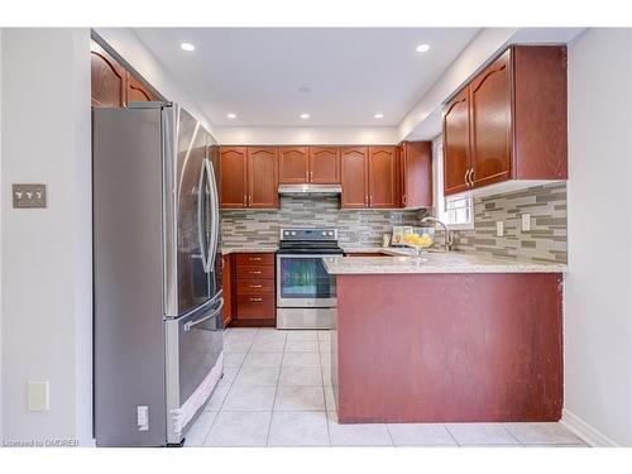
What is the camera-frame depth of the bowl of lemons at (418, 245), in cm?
217.0
